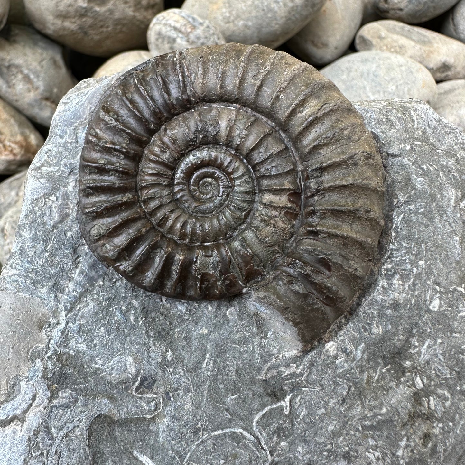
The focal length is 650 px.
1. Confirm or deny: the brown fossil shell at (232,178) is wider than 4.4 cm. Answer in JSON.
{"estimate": true}
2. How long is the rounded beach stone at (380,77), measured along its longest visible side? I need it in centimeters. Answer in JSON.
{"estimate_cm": 3.0}
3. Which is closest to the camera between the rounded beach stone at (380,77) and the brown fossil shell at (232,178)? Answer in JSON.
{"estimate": "brown fossil shell"}
